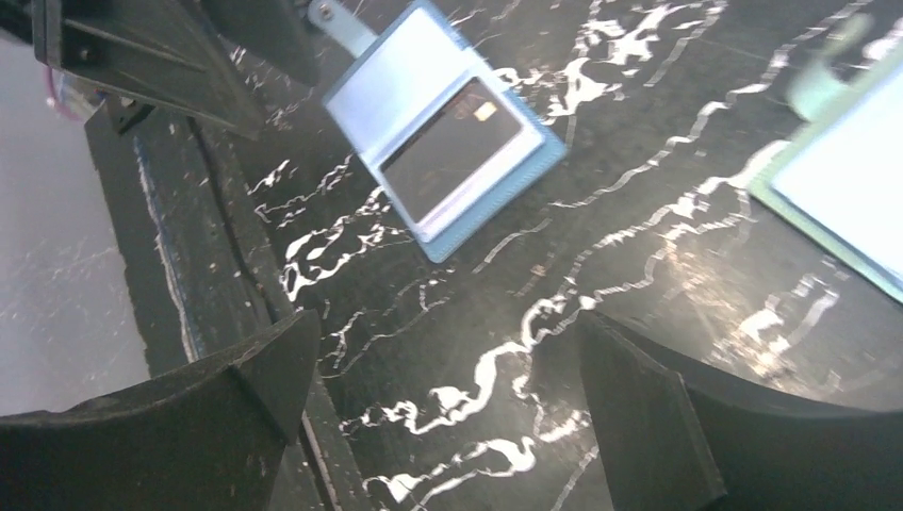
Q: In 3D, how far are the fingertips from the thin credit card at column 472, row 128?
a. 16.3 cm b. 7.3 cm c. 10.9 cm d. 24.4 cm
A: a
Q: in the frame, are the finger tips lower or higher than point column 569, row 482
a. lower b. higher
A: b
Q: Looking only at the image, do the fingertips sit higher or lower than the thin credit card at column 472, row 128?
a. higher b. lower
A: b
